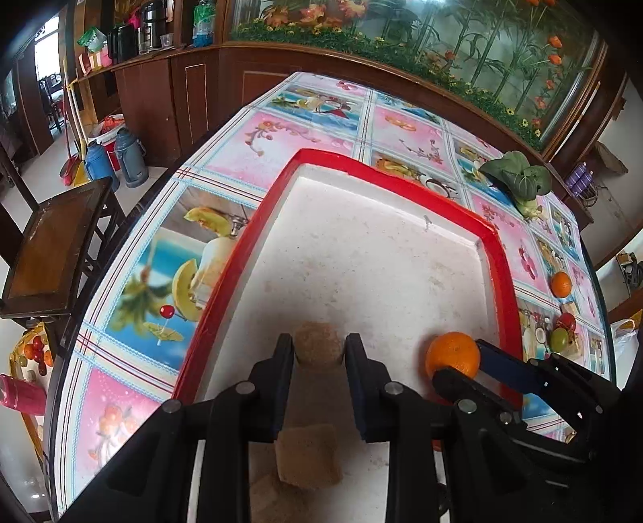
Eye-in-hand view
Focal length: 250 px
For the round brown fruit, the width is 2 cm.
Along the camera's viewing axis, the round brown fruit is 11 cm out.
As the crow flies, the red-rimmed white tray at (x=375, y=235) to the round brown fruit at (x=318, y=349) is 11 cm.
